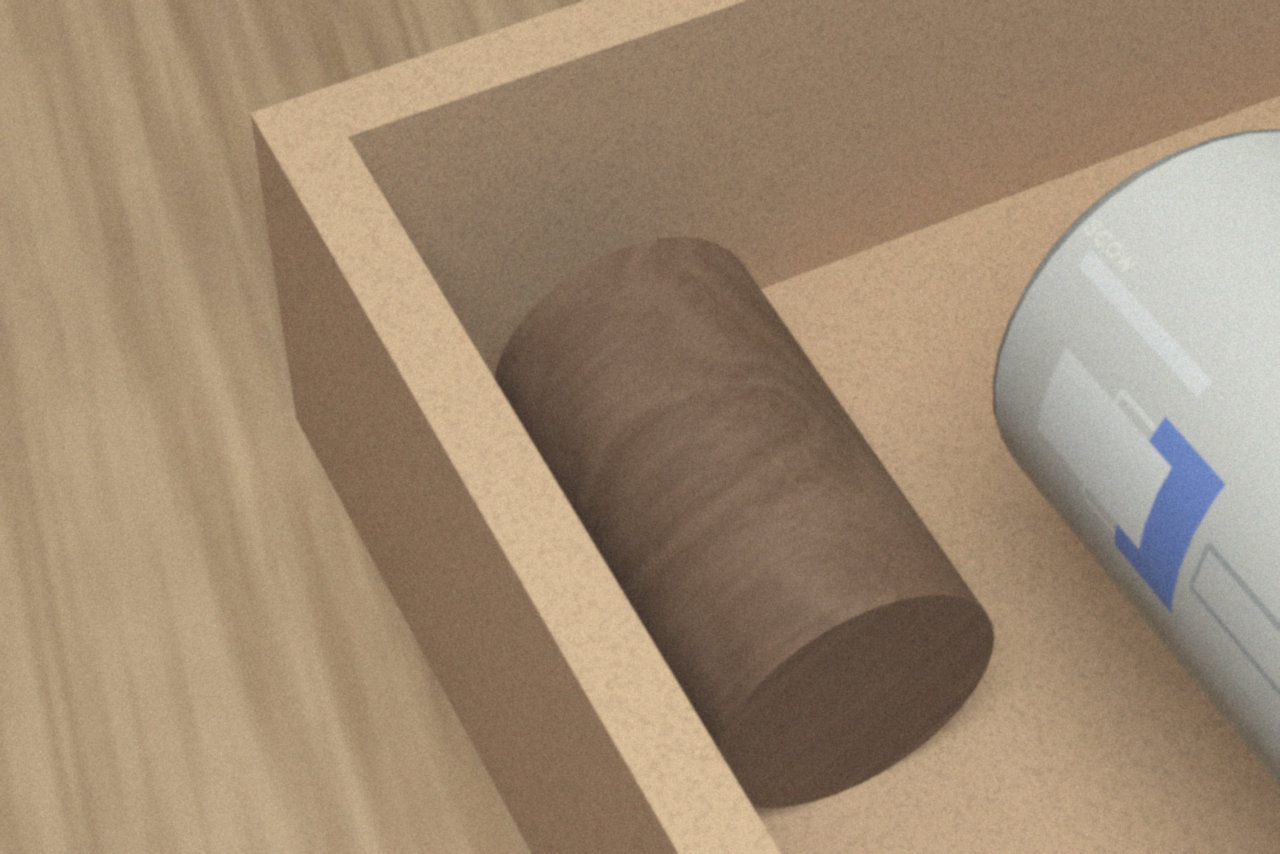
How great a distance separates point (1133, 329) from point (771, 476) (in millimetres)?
68

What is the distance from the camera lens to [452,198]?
0.472m

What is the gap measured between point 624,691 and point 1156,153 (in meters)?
0.210

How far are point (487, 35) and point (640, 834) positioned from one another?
14.3 centimetres

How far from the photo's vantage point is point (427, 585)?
45.7cm

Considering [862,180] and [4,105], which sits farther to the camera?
[4,105]

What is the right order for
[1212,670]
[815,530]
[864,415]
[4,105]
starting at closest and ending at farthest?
[1212,670]
[815,530]
[864,415]
[4,105]

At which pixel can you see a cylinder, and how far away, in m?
[745,519], 0.435 m

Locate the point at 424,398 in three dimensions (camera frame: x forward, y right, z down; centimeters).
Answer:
(41.8, -3.1, -0.4)

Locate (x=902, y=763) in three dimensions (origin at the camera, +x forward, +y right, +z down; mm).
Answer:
(463, 42, 53)

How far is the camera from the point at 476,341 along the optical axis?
501 mm

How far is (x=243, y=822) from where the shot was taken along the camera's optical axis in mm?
461

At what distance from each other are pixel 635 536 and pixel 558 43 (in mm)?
81

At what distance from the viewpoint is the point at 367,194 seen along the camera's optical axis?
0.443m

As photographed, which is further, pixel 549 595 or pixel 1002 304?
pixel 1002 304

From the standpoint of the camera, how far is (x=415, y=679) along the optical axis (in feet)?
1.567

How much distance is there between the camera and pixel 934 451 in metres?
0.503

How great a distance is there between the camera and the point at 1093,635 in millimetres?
479
